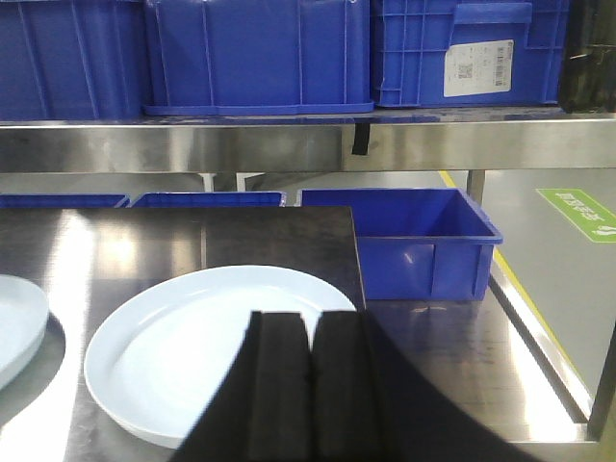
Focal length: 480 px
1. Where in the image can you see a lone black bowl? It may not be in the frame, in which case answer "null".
null
2. Camera distance of the blue open bin near 404,242? Use meters. It may not be in the frame, in which case answer "null".
Approximately 1.147 meters
